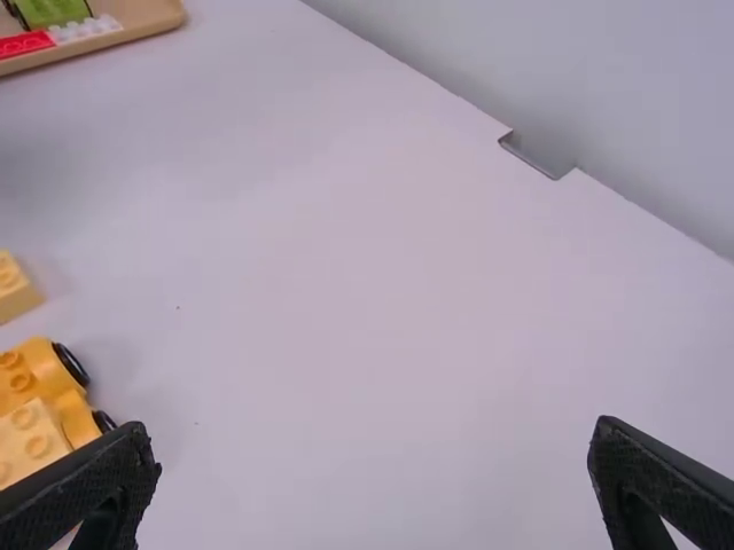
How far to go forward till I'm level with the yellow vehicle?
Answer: Looks like 7.5cm.
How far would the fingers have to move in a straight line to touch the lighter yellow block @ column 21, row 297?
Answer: Approximately 25.9cm.
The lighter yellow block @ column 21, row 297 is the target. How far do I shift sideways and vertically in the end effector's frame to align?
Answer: Move 20.1cm left and 4.8cm down.
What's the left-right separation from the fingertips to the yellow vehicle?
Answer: 13.8cm left, approximately.
